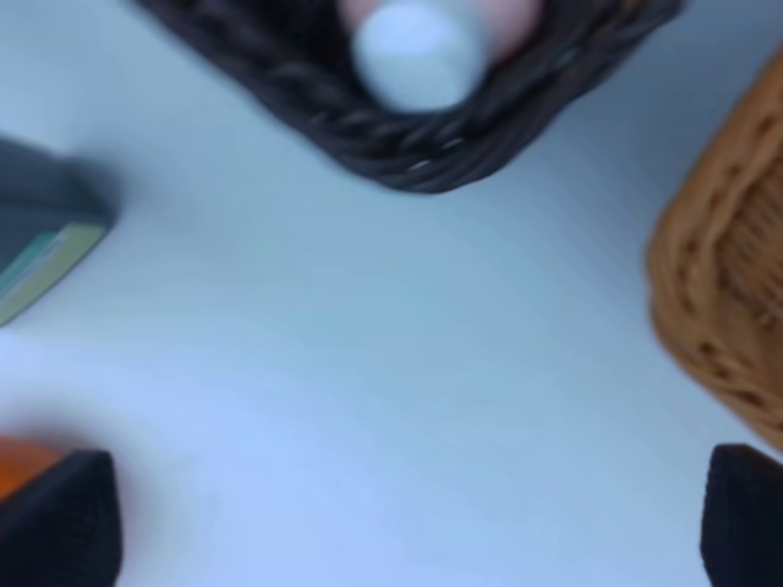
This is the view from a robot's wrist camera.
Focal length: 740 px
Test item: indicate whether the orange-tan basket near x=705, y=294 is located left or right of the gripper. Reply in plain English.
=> It's right for the orange-tan basket near x=705, y=294.
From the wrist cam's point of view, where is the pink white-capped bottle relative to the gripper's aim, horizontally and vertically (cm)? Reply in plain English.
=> Roughly 0.4 centimetres to the right and 6.1 centimetres up.
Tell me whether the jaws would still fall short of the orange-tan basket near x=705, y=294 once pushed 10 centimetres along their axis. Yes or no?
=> no
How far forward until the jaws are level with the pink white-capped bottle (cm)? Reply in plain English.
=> About 8.2 centimetres, forward only.
